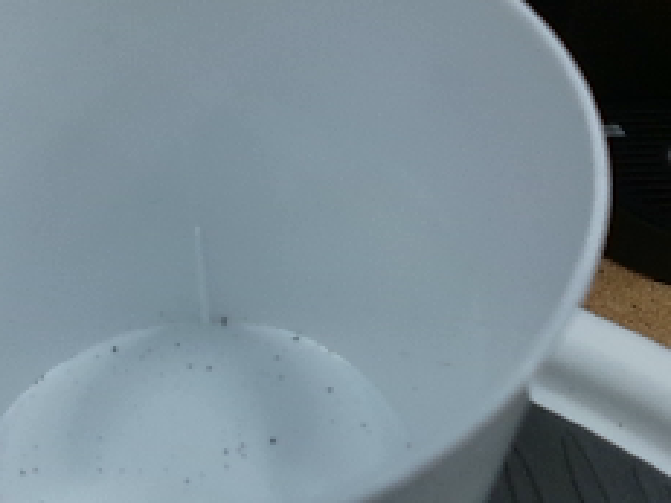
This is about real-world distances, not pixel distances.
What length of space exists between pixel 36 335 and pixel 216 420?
0.028 metres

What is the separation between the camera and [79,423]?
0.124 meters

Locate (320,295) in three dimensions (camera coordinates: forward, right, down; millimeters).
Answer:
(128, -2, 6)

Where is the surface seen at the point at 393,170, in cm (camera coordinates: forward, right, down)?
(10.4, 0.7, -0.9)

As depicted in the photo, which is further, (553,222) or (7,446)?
(7,446)

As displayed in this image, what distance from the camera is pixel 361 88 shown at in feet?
0.328

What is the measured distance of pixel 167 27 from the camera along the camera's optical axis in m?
0.101

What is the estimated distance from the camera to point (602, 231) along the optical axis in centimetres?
6.1

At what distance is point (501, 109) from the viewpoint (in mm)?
83

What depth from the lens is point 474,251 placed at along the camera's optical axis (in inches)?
3.76

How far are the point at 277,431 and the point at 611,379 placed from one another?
0.054 m

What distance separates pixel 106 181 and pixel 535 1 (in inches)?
15.53

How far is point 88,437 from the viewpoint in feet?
0.401

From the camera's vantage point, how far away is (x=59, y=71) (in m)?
0.100

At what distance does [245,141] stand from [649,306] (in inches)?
13.21

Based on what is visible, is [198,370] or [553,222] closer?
[553,222]

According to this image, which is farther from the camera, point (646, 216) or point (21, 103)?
point (646, 216)

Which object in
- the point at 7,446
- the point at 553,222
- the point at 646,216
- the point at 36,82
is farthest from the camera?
the point at 646,216

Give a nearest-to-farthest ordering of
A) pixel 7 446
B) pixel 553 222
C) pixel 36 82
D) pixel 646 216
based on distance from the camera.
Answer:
pixel 553 222, pixel 36 82, pixel 7 446, pixel 646 216

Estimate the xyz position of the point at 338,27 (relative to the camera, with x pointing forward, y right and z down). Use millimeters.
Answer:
(96, 0, -24)

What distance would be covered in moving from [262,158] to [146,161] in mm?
15

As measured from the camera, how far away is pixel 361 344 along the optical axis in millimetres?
129

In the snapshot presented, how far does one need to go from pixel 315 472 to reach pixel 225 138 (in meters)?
0.047
